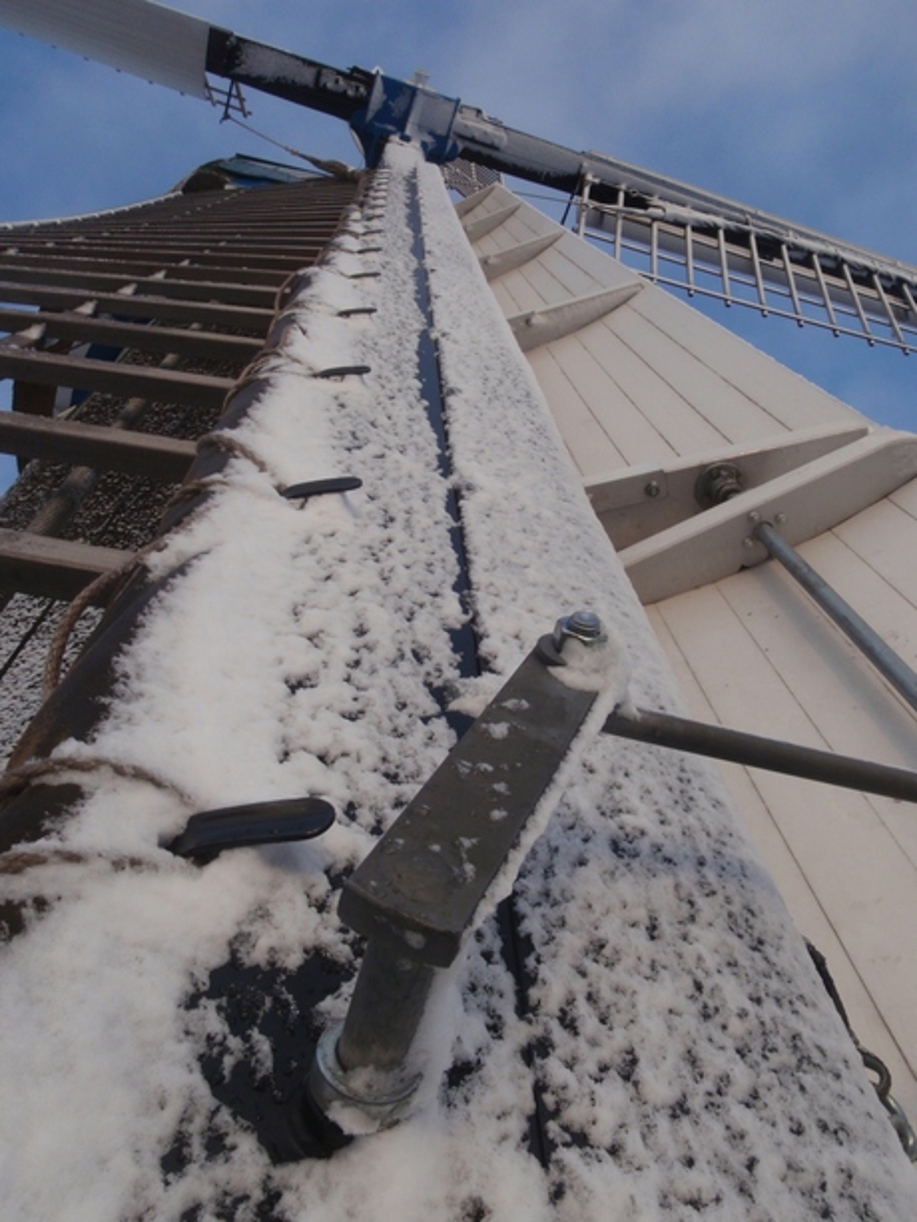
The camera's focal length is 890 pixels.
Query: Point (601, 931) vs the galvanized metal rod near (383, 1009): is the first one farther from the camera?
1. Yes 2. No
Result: 1. Yes
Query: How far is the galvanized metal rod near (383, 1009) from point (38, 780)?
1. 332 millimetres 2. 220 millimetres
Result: 2. 220 millimetres
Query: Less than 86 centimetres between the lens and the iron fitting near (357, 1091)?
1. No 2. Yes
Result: 2. Yes
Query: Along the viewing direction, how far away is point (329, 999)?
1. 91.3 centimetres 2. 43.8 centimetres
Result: 2. 43.8 centimetres
